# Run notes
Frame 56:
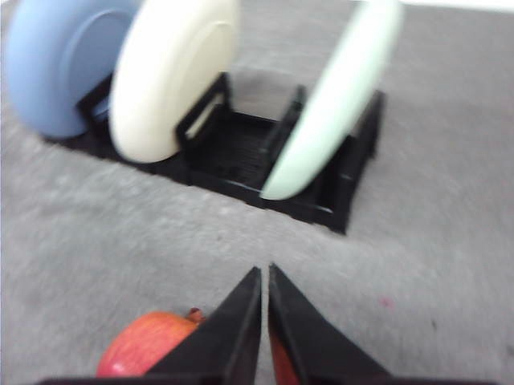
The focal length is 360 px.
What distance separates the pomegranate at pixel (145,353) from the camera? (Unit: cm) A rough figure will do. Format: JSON {"value_cm": 21}
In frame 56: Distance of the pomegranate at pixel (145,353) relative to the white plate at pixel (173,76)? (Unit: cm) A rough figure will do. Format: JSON {"value_cm": 21}
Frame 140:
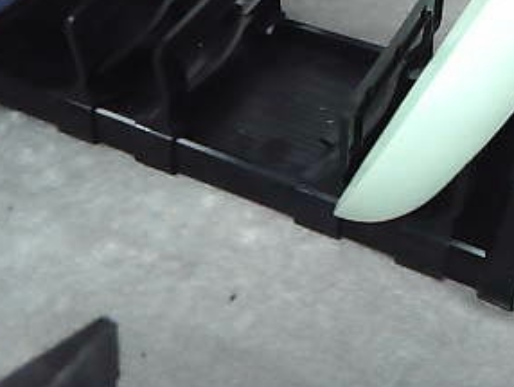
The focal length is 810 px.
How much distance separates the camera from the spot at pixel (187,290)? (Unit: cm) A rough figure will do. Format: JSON {"value_cm": 36}
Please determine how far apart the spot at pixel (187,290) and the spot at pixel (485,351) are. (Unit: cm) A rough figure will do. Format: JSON {"value_cm": 13}
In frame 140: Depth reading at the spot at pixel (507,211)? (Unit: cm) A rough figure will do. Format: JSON {"value_cm": 29}
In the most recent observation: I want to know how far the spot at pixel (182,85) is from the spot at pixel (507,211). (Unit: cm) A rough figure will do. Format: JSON {"value_cm": 16}
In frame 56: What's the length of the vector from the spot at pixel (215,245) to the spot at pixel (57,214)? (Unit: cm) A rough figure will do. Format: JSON {"value_cm": 18}
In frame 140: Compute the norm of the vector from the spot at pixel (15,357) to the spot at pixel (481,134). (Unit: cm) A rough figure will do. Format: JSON {"value_cm": 21}
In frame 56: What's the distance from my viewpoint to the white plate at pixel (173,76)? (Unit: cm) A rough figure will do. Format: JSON {"value_cm": 30}
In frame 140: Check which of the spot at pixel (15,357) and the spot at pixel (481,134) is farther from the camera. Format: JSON {"value": "spot at pixel (15,357)"}
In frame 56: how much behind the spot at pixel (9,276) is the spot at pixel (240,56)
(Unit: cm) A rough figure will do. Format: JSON {"value_cm": 22}
